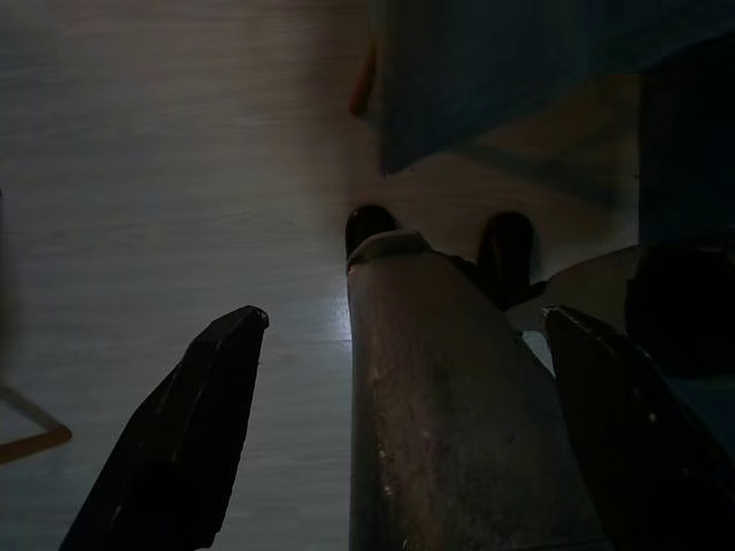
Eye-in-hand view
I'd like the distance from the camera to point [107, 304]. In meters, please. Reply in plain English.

Point [107, 304] lies at roughly 0.657 meters from the camera.

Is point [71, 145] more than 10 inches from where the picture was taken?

Yes.

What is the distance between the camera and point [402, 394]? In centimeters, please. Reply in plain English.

In camera coordinates, point [402, 394] has a depth of 13.6 centimeters.

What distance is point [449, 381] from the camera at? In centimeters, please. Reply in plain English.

In this image, the depth of point [449, 381] is roughly 13.8 centimeters.

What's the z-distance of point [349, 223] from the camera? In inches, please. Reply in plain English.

The z-distance from the camera to point [349, 223] is 24.4 inches.

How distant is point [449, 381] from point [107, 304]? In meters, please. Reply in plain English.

Point [449, 381] lies at a distance from point [107, 304] of about 0.650 meters.

